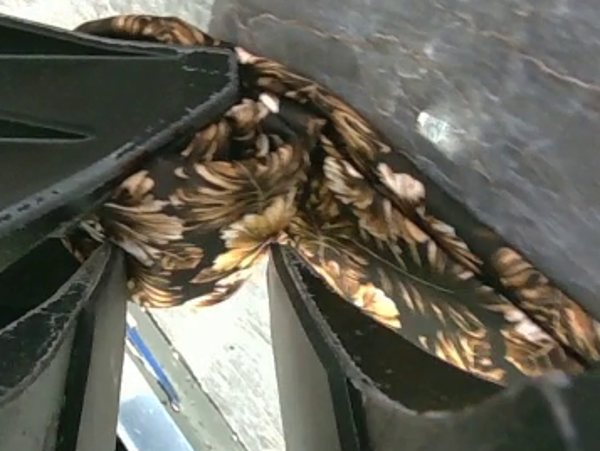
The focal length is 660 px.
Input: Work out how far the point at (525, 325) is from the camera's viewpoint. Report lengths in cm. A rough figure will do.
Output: about 12 cm
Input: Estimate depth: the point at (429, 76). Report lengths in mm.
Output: about 110 mm
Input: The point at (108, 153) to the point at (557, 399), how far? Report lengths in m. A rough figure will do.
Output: about 0.10 m
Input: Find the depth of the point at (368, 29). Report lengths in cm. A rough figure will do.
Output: about 11 cm
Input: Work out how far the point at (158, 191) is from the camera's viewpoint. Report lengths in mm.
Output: about 126 mm
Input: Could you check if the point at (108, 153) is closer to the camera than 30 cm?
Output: yes
